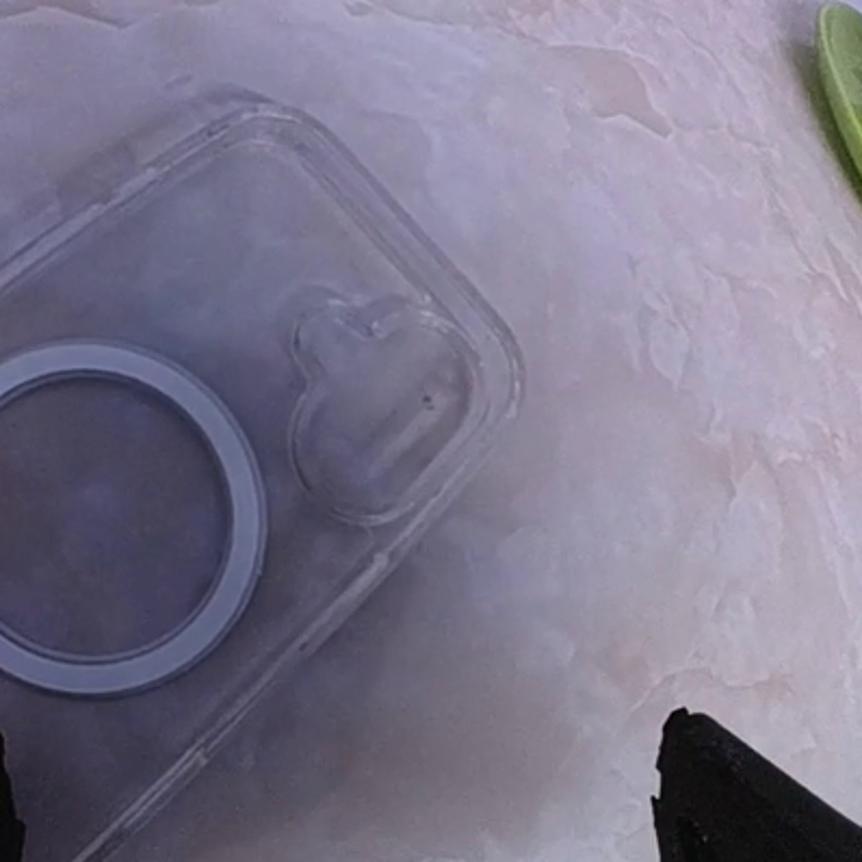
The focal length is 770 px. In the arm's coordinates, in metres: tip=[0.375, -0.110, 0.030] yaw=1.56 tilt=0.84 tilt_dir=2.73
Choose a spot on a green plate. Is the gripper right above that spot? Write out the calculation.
Green plate: pixel (858, 59)
Spot straight below the gripper: (276, 748)
Offset right in the image: about 0.263 m
Offset up in the image: about 0.236 m
Image right, in the arm's axes = (cos(yaw), sin(yaw)) = (cos(1.56), sin(1.56)) = (0.011, 1.000)
Image up, in the arm's axes = (-sin(yaw), cos(yaw)) = (-1.000, 0.011)
Move = offset right * image right + offset up * image up = 0.263 * (0.011, 1.000) + 0.236 * (-1.000, 0.011) = (-0.233, 0.266) m
Goal = tip + move = (0.375, -0.110) + (-0.233, 0.266) = (0.142, 0.156) m
Length of the move = sqrt((-0.233)^2 + 0.266^2) = 0.354 m
Lined up (within 0.02 m)? 0.354 >= 0.02, so no
